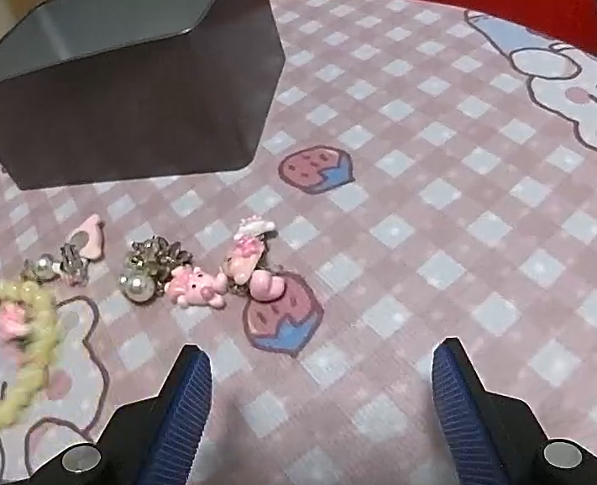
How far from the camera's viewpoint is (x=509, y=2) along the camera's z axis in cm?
104.8

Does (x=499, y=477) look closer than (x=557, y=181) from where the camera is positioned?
Yes

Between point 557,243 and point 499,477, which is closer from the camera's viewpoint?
point 499,477

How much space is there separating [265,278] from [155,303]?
0.047m

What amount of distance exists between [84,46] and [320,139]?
172mm

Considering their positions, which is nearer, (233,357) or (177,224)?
(233,357)

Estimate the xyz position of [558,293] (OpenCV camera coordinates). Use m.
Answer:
(0.083, 0.017, 0.151)

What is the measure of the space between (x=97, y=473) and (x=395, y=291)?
11.6cm

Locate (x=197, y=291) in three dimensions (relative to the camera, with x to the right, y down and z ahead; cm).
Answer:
(-3.6, 1.7, 18.1)

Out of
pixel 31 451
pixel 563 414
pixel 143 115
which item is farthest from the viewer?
pixel 143 115

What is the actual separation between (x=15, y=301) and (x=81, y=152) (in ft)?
0.247

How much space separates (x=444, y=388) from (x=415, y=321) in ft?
0.147

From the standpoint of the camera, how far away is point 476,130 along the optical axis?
205 mm

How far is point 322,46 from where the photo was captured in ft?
0.897

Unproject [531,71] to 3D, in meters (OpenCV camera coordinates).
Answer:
(0.112, -0.082, 0.223)

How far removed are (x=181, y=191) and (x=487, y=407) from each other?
0.548 ft

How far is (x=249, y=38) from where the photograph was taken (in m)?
0.221

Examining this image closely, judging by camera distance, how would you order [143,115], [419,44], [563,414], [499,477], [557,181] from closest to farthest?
[499,477] < [563,414] < [557,181] < [143,115] < [419,44]

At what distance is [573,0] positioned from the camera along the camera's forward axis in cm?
100.0

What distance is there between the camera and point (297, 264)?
184 millimetres

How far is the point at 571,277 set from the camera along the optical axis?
0.504ft

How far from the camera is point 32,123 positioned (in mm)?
216

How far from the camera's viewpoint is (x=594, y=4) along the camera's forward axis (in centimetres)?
99.9
